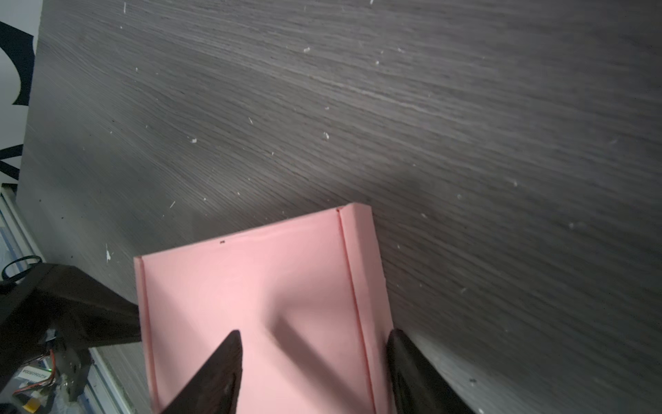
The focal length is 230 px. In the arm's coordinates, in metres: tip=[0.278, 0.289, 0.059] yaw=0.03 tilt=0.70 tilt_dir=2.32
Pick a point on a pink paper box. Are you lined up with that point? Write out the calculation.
Pink paper box: pixel (288, 282)
Spot straight below the gripper: (314, 341)
Offset right in the picture: about -0.012 m
Offset up in the picture: about 0.021 m
Picture right, in the arm's axes = (cos(yaw), sin(yaw)) = (cos(0.03), sin(0.03)) = (1.000, 0.030)
Picture up, in the arm's axes = (-sin(yaw), cos(yaw)) = (-0.030, 1.000)
Move = offset right * picture right + offset up * picture up = -0.012 * (1.000, 0.030) + 0.021 * (-0.030, 1.000) = (-0.013, 0.021) m
Goal = tip + move = (0.278, 0.289) + (-0.013, 0.021) = (0.265, 0.310) m
Distance to move = sqrt((-0.013)^2 + 0.021^2) = 0.025 m
Lined up (within 0.02 m)? 0.025 >= 0.02, so no
